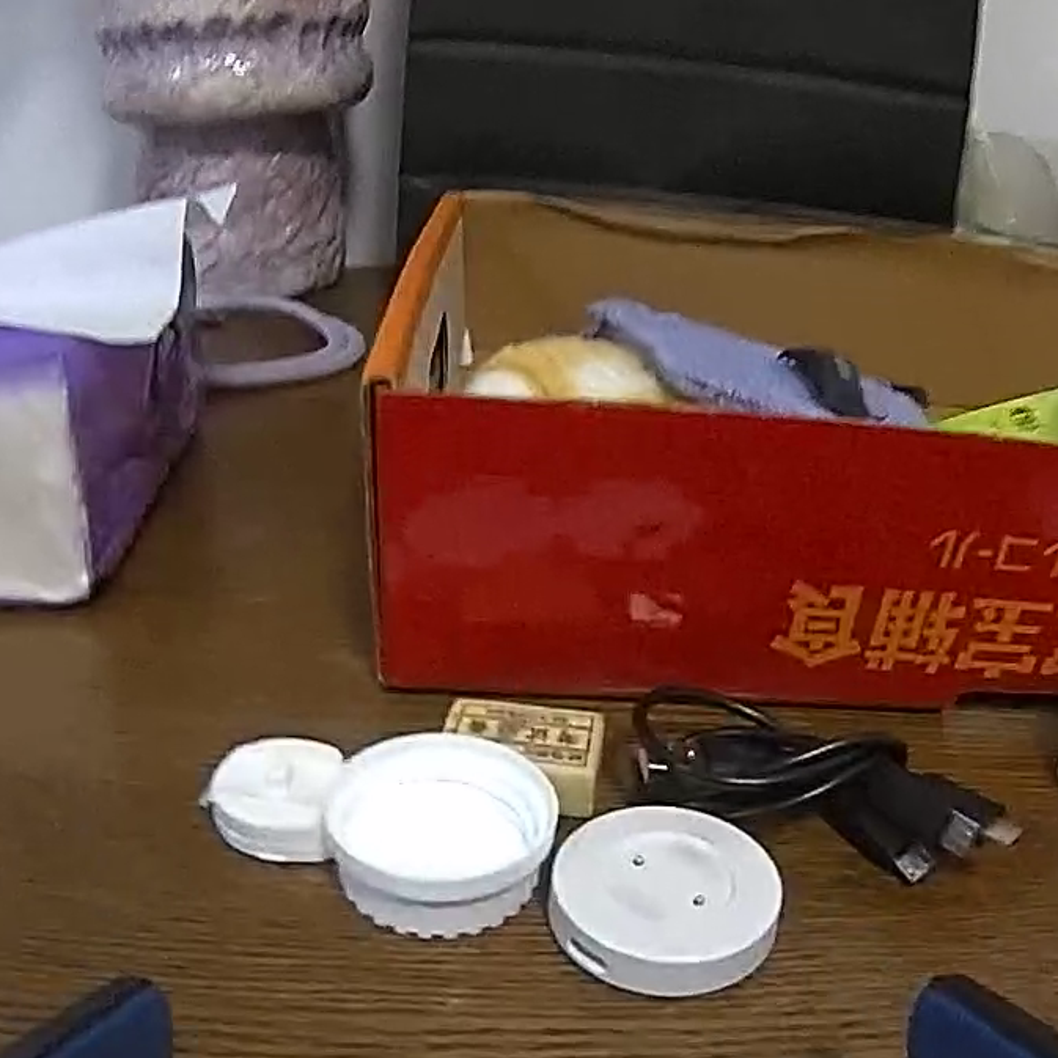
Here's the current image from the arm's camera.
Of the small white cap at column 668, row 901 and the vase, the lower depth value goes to the small white cap.
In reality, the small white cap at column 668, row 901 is 4 centimetres wide.
